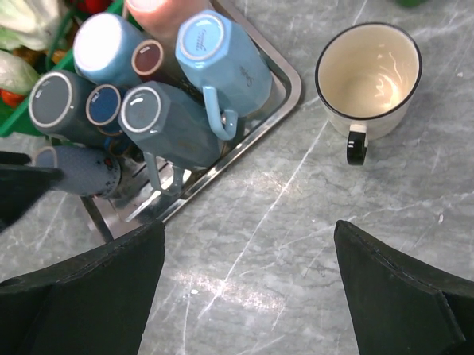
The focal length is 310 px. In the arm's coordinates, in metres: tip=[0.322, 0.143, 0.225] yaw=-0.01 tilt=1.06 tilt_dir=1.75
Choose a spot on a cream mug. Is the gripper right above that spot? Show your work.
Cream mug: at (368, 71)
Spot straight below the gripper: (320, 233)
Error right in the picture ≈ 0.061 m
Error up in the picture ≈ 0.175 m
Picture right, in the arm's axes = (cos(yaw), sin(yaw)) = (cos(-0.01), sin(-0.01)) = (1.000, -0.010)
Picture up, in the arm's axes = (-sin(yaw), cos(yaw)) = (0.010, 1.000)
Move = error right * picture right + error up * picture up = 0.061 * (1.000, -0.010) + 0.175 * (0.010, 1.000) = (0.063, 0.174) m
Goal = tip + move = (0.322, 0.143) + (0.063, 0.174) = (0.385, 0.317) m
Length of the move = sqrt(0.063^2 + 0.174^2) = 0.185 m
Lined up (within 0.02 m)? 0.185 >= 0.02, so no
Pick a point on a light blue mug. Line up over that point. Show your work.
Light blue mug: at (219, 59)
Spot straight below the gripper: (320, 233)
Error right in the picture ≈ -0.071 m
Error up in the picture ≈ 0.160 m
Picture right, in the arm's axes = (cos(yaw), sin(yaw)) = (cos(-0.01), sin(-0.01)) = (1.000, -0.010)
Picture up, in the arm's axes = (-sin(yaw), cos(yaw)) = (0.010, 1.000)
Move = error right * picture right + error up * picture up = -0.071 * (1.000, -0.010) + 0.160 * (0.010, 1.000) = (-0.069, 0.161) m
Goal = tip + move = (0.322, 0.143) + (-0.069, 0.161) = (0.253, 0.304) m
Length of the move = sqrt((-0.069)^2 + 0.161^2) = 0.175 m
Lined up already (within 0.02 m)? 0.175 >= 0.02, so no
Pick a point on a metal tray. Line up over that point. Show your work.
Metal tray: at (138, 204)
Spot straight below the gripper: (320, 233)
Error right in the picture ≈ -0.245 m
Error up in the picture ≈ 0.041 m
Picture right, in the arm's axes = (cos(yaw), sin(yaw)) = (cos(-0.01), sin(-0.01)) = (1.000, -0.010)
Picture up, in the arm's axes = (-sin(yaw), cos(yaw)) = (0.010, 1.000)
Move = error right * picture right + error up * picture up = -0.245 * (1.000, -0.010) + 0.041 * (0.010, 1.000) = (-0.245, 0.043) m
Goal = tip + move = (0.322, 0.143) + (-0.245, 0.043) = (0.077, 0.186) m
Length of the move = sqrt((-0.245)^2 + 0.043^2) = 0.249 m
Lined up already (within 0.02 m)? 0.249 >= 0.02, so no
